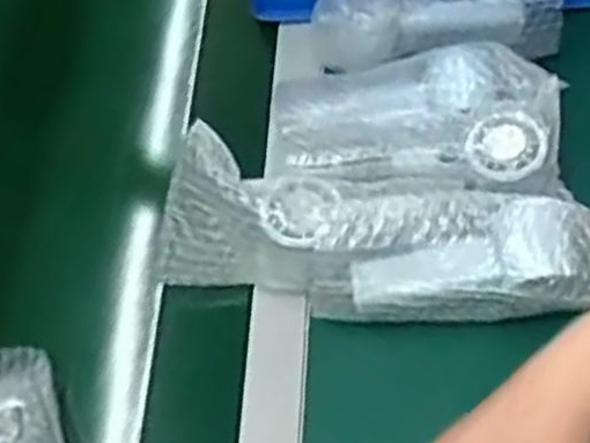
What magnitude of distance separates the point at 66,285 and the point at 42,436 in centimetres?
25.7

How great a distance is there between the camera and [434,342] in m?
0.601

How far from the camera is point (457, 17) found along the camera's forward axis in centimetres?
66.1

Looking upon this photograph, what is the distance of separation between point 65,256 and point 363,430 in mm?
362

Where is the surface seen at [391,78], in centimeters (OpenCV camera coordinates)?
(7.4, -10.9, 65.9)

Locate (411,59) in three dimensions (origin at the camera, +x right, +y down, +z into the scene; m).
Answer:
(0.090, -0.125, 0.666)

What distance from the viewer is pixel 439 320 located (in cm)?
59.0

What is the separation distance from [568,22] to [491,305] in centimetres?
28.6

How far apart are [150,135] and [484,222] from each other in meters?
0.390

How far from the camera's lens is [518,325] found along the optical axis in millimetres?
592

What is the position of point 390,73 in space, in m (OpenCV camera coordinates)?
(0.074, -0.113, 0.662)

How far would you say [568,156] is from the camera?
68.4cm

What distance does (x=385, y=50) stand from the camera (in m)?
0.671

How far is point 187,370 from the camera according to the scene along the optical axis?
2.219 feet

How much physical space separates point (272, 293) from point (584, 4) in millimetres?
359

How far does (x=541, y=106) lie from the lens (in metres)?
0.598

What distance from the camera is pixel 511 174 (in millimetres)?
586
